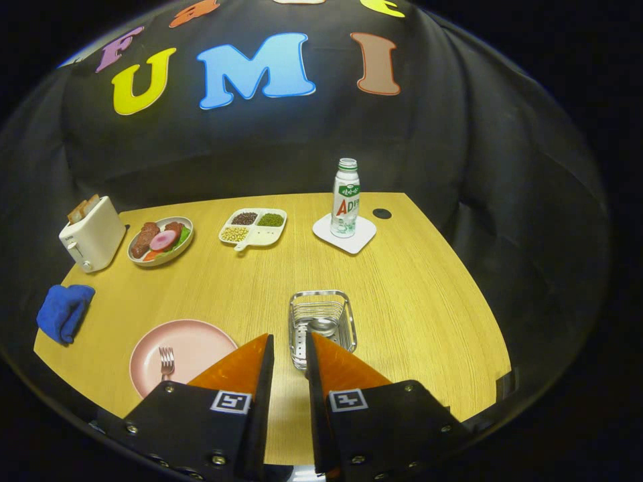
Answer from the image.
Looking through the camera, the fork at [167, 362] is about 23 centimetres away.
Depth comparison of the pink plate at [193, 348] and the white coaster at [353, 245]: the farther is the white coaster.
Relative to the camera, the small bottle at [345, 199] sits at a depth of 46 centimetres.
